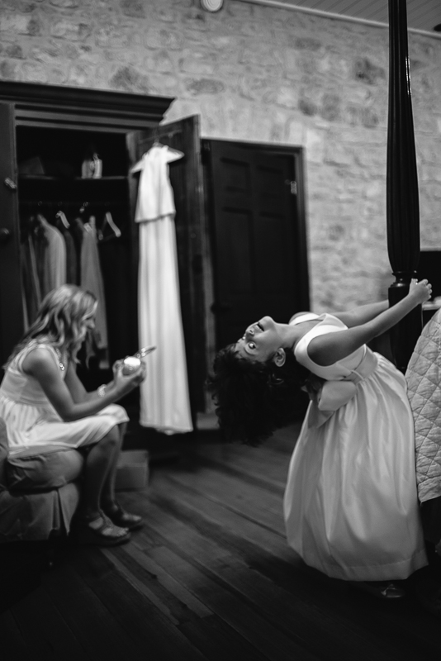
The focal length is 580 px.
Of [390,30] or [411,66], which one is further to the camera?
[411,66]

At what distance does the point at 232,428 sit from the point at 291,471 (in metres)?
0.34

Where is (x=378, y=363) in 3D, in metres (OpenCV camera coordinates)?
(0.54, 0.11, 1.98)

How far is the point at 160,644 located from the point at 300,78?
472cm

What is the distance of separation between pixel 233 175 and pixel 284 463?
2.21 m

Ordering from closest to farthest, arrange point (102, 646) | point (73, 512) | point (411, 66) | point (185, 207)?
point (102, 646) → point (73, 512) → point (185, 207) → point (411, 66)

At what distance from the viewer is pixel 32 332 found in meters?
2.46

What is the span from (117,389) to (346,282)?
3.33 meters

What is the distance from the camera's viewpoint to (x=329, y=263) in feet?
17.2

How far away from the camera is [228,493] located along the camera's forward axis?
9.81ft

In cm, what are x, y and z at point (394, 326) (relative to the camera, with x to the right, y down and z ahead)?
(60, -1, 200)

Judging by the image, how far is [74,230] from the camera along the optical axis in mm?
3871

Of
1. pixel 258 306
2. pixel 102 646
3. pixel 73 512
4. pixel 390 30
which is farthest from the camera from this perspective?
pixel 258 306

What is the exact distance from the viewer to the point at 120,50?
4395 mm

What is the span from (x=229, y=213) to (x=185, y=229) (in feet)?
2.91

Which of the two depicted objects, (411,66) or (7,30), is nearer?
(7,30)

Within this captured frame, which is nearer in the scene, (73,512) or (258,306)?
(73,512)

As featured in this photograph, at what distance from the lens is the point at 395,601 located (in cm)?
179

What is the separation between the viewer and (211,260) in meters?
4.55

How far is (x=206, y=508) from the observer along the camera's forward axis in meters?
2.77

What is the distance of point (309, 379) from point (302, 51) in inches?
161

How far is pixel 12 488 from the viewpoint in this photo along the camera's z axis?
2184 mm

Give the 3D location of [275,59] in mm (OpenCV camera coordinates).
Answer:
(471, -2322, 4980)
